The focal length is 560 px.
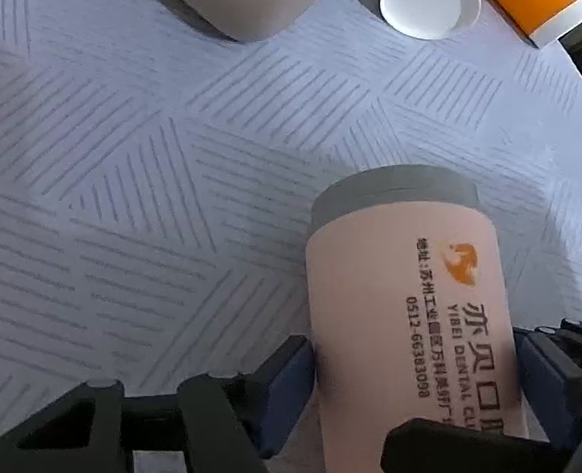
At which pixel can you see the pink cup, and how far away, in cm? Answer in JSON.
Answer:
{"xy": [405, 309], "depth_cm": 13.6}

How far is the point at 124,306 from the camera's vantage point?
0.549 feet

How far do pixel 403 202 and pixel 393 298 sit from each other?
0.090ft

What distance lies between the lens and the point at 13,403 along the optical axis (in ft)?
0.461

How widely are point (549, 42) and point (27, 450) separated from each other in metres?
0.373

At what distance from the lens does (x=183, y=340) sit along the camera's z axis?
0.171 m

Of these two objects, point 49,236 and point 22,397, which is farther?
point 49,236

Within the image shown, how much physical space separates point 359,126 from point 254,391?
15.8 cm

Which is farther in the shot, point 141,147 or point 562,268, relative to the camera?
point 562,268

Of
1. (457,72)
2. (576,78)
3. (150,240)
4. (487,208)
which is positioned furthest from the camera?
(576,78)

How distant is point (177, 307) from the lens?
0.572 feet

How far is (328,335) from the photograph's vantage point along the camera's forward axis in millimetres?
147

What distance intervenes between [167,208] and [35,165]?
0.161ft

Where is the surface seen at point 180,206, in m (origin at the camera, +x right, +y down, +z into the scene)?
(-0.039, -0.010, 0.190)

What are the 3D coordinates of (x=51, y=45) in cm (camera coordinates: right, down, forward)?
(-9.6, -7.1, 19.3)

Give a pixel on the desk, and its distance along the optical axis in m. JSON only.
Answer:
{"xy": [31, 129], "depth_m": 0.177}

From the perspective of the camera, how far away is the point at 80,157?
0.182 m

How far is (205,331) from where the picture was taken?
0.175 meters

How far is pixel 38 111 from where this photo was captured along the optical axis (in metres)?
0.181
